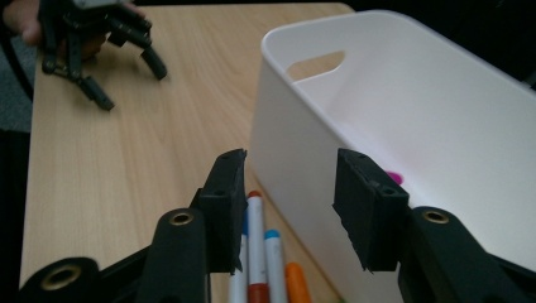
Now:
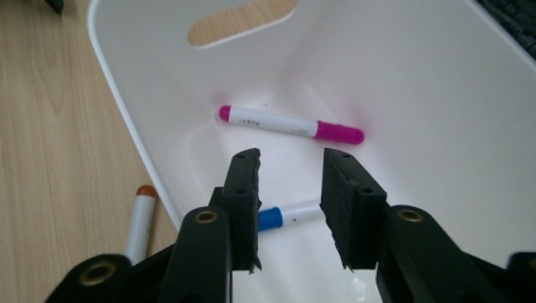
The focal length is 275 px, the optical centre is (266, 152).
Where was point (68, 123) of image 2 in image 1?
[170, 149]
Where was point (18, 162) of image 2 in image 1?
[136, 176]
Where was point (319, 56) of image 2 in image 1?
[353, 98]
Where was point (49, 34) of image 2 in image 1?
[152, 93]
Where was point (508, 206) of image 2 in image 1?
[521, 179]
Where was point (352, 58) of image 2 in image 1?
[379, 97]
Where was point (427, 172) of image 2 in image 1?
[453, 171]
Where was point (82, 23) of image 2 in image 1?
[174, 85]
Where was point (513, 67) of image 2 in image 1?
[495, 81]
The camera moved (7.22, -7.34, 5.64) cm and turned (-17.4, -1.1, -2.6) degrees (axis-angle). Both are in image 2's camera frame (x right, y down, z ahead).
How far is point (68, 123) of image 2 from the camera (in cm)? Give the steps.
Same point in image 1: (170, 149)
Lens distortion: small
Without the rotation = (170, 149) rotated by (17.4, 1.1, 2.6) degrees = (173, 58)
Disparity in x = 173 - 68 = 105 px
Pixels from centre = 173 - 266 = -93 px
Depth = (focal length × move right - pixels from centre × move ahead) / disparity = (275 × 7.22 - (-93) × 5.64) / 105 = (1985.5 - (-524.52)) / 105 = 2510.02 / 105 = 23.9 cm
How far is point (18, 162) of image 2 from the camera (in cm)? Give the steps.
Same point in image 1: (136, 176)
Lens distortion: small
Without the rotation = (136, 176) rotated by (17.4, 1.1, 2.6) degrees = (140, 86)
Disparity in x = 140 - 18 = 122 px
Pixels from centre = 140 - 266 = -126 px
Depth = (focal length × move right - pixels from centre × move ahead) / disparity = (275 × 7.22 - (-126) × 5.64) / 122 = (1985.5 - (-710.64)) / 122 = 2696.14 / 122 = 22.1 cm
